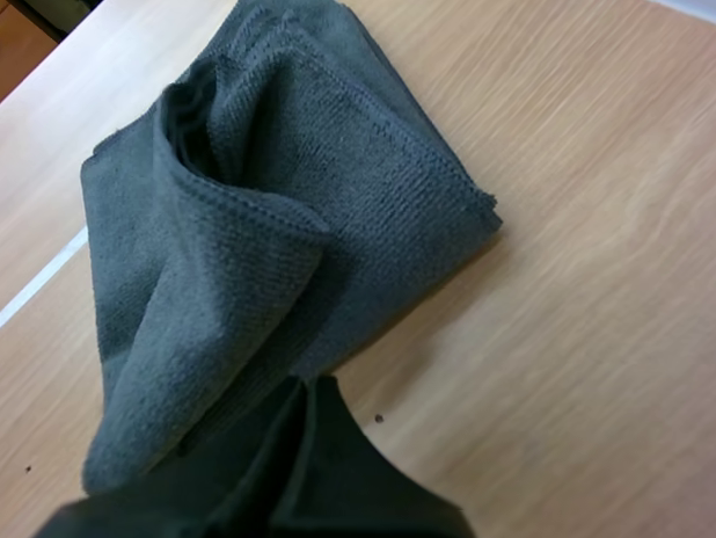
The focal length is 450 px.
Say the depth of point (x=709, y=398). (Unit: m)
0.128 meters

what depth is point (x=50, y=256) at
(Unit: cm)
28.3 centimeters

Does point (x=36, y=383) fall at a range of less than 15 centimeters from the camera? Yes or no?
no

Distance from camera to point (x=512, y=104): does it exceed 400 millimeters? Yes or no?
no

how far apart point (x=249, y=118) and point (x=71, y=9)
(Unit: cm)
228.4 centimeters

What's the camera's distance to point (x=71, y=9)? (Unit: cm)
187.4 centimeters

